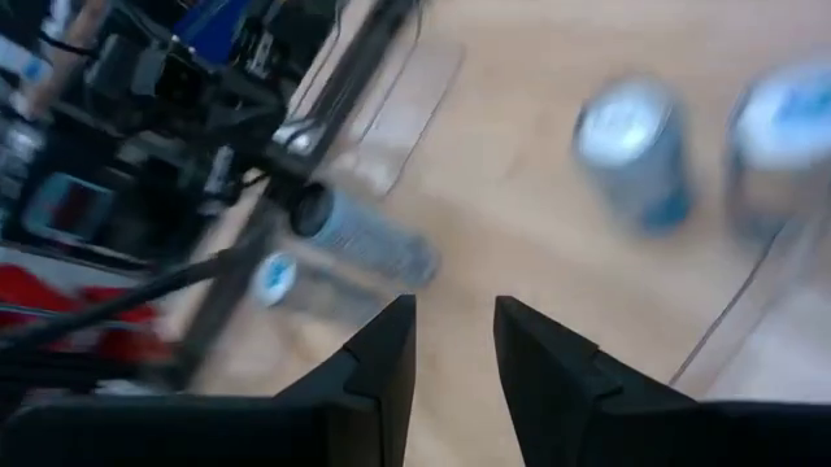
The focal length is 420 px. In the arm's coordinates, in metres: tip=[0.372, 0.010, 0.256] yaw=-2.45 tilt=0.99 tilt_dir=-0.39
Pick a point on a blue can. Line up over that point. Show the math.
Blue can: at (627, 147)
Spot straight below the gripper: (640, 398)
Gap right in the picture ≈ 0.041 m, after correcting for the viewing angle (in raw pixels, the point is left of the landing spot)
Gap up in the picture ≈ 0.125 m
Picture right, in the arm's axes = (cos(yaw), sin(yaw)) = (cos(-2.45), sin(-2.45)) = (-0.770, -0.638)
Picture up, in the arm's axes = (-sin(yaw), cos(yaw)) = (0.638, -0.770)
Move = gap right × picture right + gap up × picture up = 0.041 × (-0.770, -0.638) + 0.125 × (0.638, -0.770) = (0.048, -0.122) m
Target = tip + move = (0.372, 0.010) + (0.048, -0.122) = (0.420, -0.112) m
Distance to move = √(0.048² + (-0.122)²) = 0.131 m
Lined up to begin with (within 0.02 m)? 0.131 ≥ 0.02, so no
